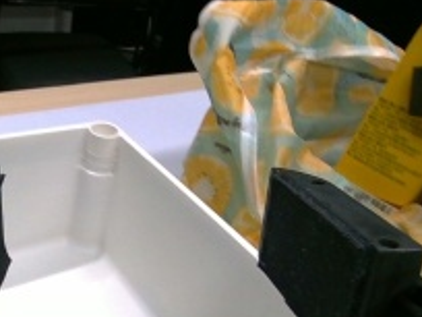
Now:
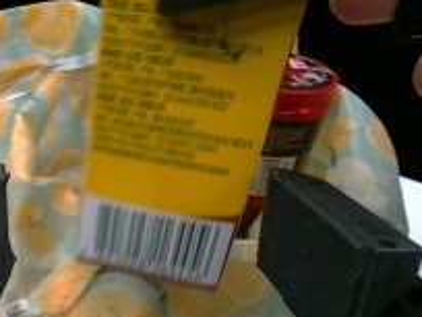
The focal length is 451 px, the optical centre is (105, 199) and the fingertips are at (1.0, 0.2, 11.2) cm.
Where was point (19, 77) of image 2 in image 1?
[270, 56]
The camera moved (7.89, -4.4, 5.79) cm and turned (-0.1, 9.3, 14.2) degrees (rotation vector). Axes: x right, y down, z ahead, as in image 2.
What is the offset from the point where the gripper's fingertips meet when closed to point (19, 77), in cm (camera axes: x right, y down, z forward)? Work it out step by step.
Match in image 1: (270, 56)
Lens distortion: small
With the camera's turn undone = (270, 56) rotated by (0.1, -9.3, -14.2) degrees = (154, 35)
Parallax in x = 154 - 19 = 135 px
Pixels from centre = 154 - 105 = 49 px
Depth = (focal length · move right - pixels from centre · move ahead) / parallax = (451 · 7.89 - 49 · 5.79) / 135 = (3558.39 - 283.71) / 135 = 3274.68 / 135 = 24.3 cm
Right of the camera = (x - centre x) · depth / focal length = (19 - 105) · 24.3 / 451 = -4.6 cm
Down from the camera = (y - centre y) · depth / focal length = (77 - 199) · 24.3 / 451 = -6.6 cm
Offset = (right, down, depth) - fingertips = (-4.6, -6.6, 24.3) - (1.0, 0.2, 11.2) = (-5.6, -6.8, 13.1) cm
If I closed now, would that point be between the fingertips? no
